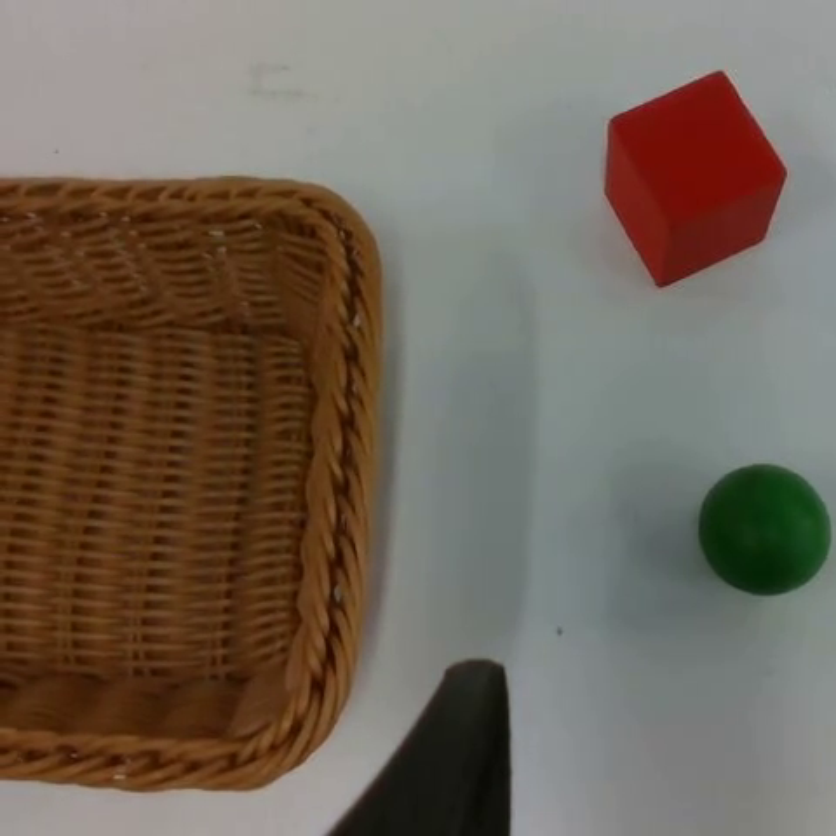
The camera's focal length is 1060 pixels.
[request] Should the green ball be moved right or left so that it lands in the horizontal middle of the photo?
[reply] Left
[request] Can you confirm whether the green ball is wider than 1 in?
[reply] Yep
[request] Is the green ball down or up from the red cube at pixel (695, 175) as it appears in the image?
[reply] Down
